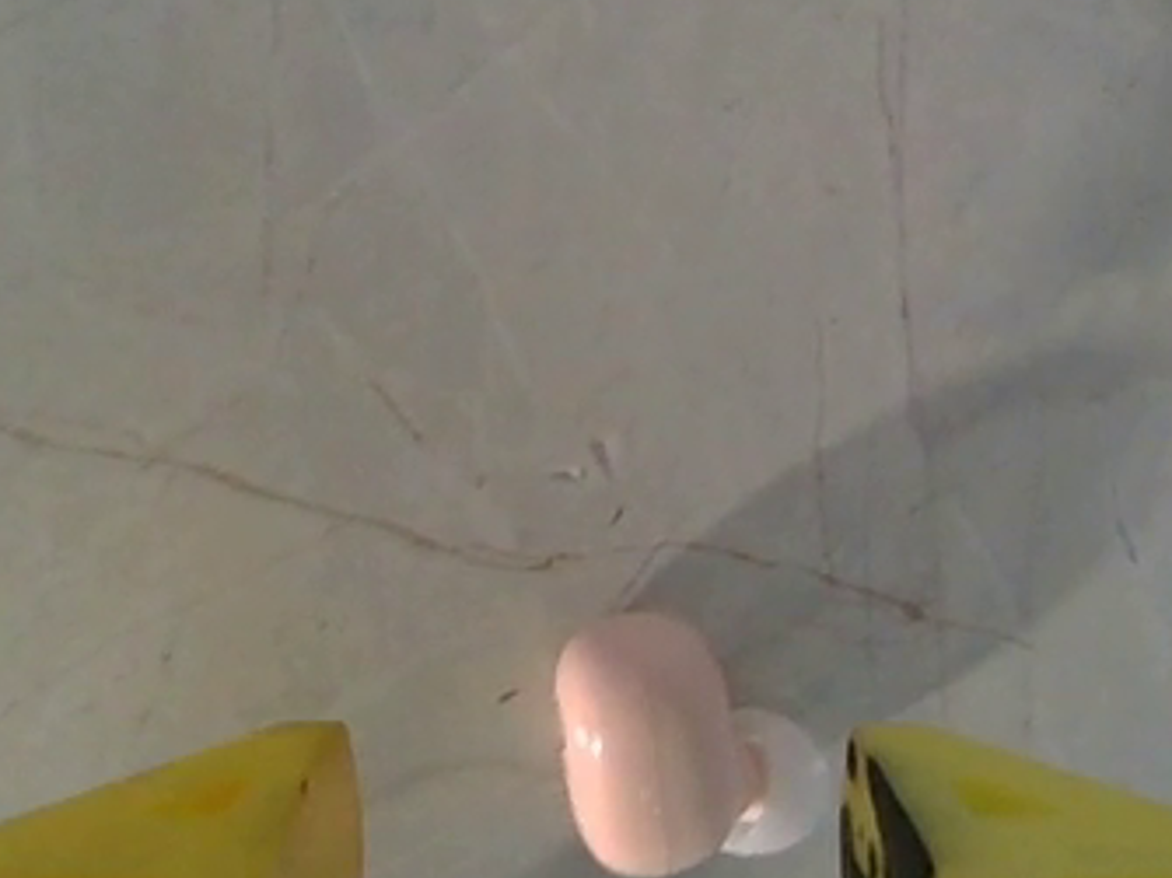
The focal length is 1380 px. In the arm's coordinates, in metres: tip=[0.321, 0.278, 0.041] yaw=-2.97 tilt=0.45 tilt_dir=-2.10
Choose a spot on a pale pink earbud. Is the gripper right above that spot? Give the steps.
Pale pink earbud: at (676, 778)
Going straight down, the gripper lands at: (509, 656)
Offset right in the picture ≈ 0.011 m
Offset up in the picture ≈ -0.008 m
Picture right, in the arm's axes = (cos(yaw), sin(yaw)) = (cos(-2.97), sin(-2.97)) = (-0.985, -0.171)
Picture up, in the arm's axes = (-sin(yaw), cos(yaw)) = (0.171, -0.985)
Move = offset right × picture right + offset up × picture up = 0.011 × (-0.985, -0.171) + (-0.008) × (0.171, -0.985) = (-0.012, 0.006) m
Target = tip + move = (0.321, 0.278) + (-0.012, 0.006) = (0.309, 0.284) m
Distance to move = √((-0.012)² + 0.006²) = 0.013 m
Lined up (within 0.02 m)? 0.013 < 0.02, so yes
